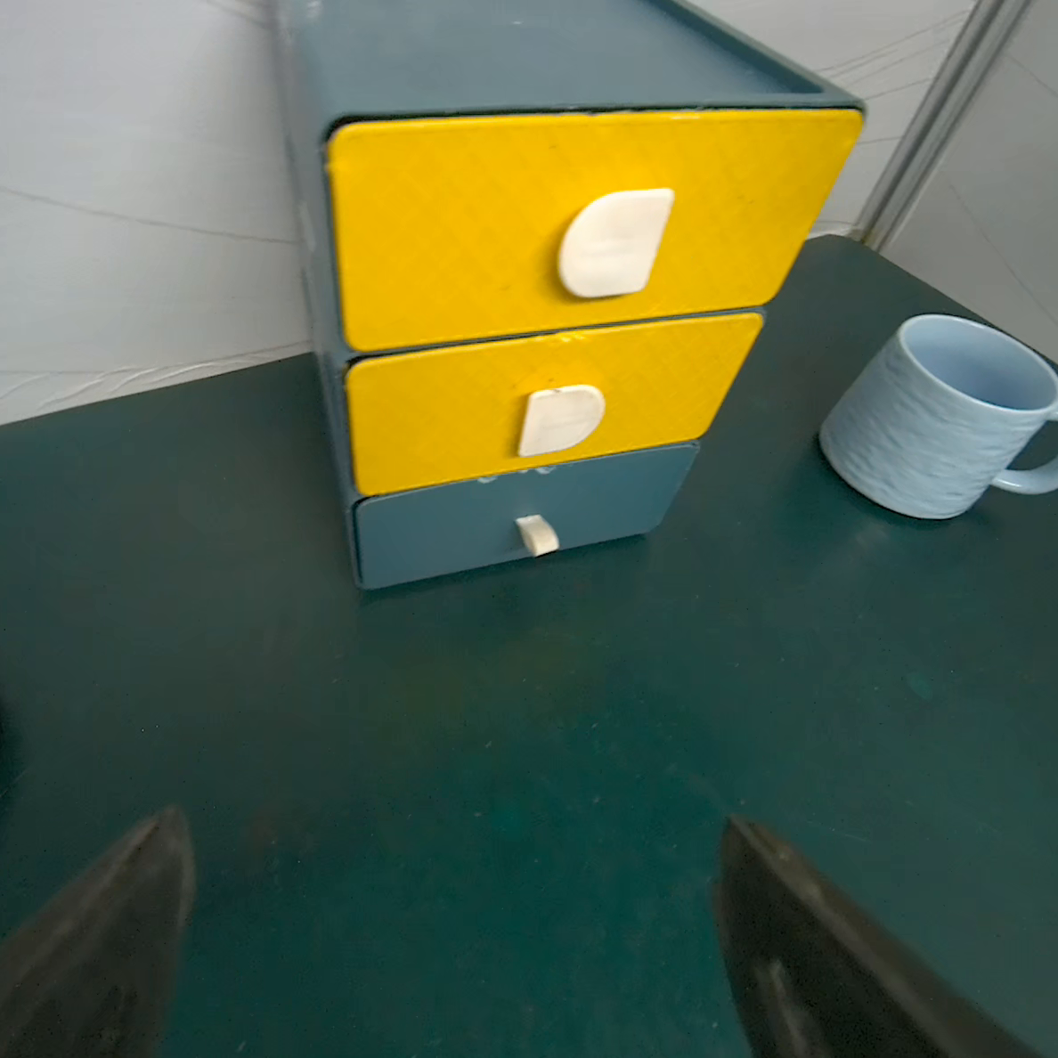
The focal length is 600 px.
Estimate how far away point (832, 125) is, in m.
0.196
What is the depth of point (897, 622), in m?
0.345
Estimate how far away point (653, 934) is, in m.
0.245
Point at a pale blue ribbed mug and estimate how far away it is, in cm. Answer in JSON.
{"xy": [953, 398], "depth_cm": 34.1}
